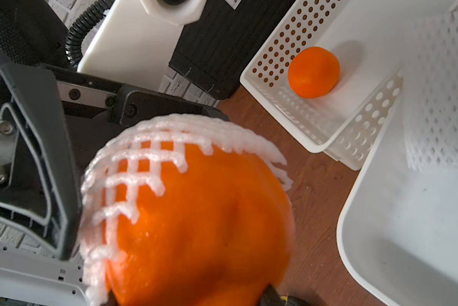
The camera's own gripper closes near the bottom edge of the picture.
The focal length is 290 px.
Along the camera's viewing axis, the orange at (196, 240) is 3 inches out.
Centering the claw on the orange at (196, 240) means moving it 0 inches to the right and 1 inch up.
